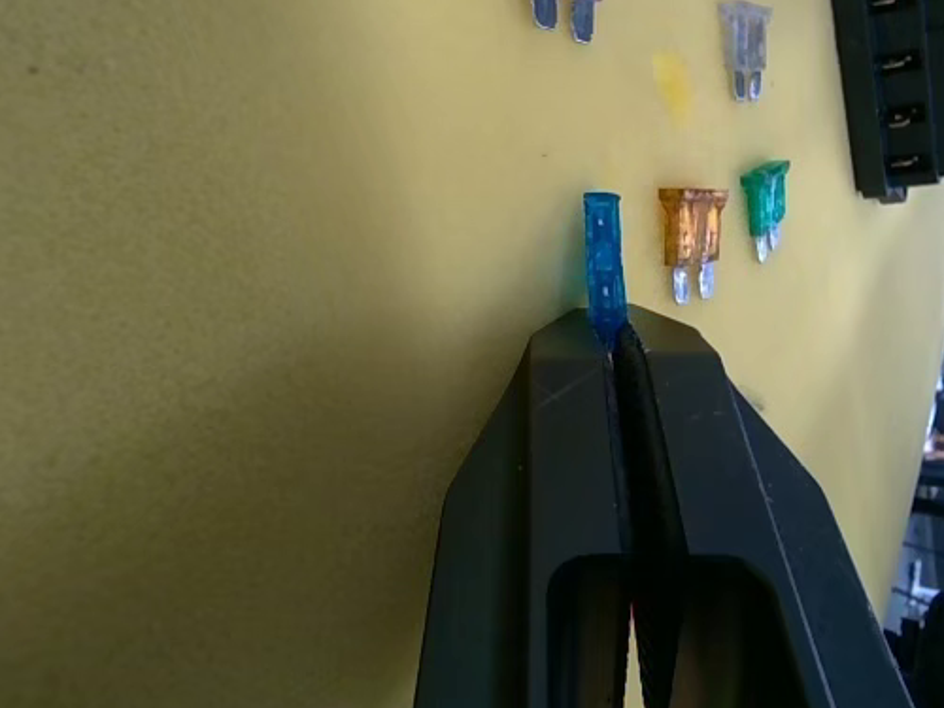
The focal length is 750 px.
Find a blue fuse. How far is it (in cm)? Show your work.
Location: (603, 253)
Edges: (599, 191), (610, 347)
Span in pixels = sqrt((610 - 599)**2 + (347 - 191)**2) = 156 px
Actual span ~ 2.1 cm
Distance from the camera = focal length * actual span / span in pixels = 750 * 2.1 / 156 = 10.1 cm
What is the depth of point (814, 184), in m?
0.188
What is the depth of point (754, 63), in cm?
15.2
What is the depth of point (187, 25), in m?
0.059
